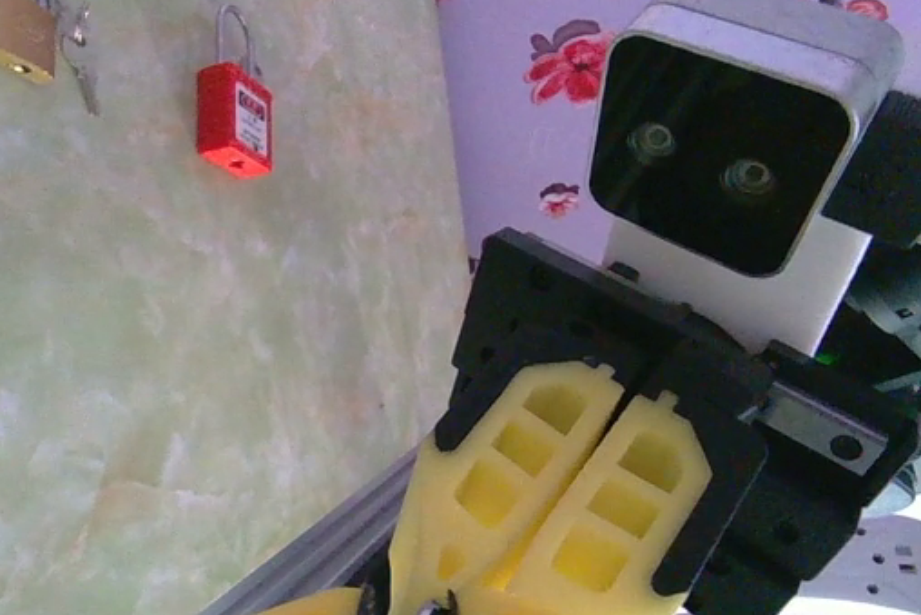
1. If motion from the padlock seen at x=234, y=104's position to the small key seen at x=73, y=37's position continued one more equal step, would it end up to the right or left of the small key seen at x=73, y=37? Answer in JSON.
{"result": "left"}
2. Would turning the camera right reduce the error in centring the small key seen at x=73, y=37? Answer in JSON.
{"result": "no"}
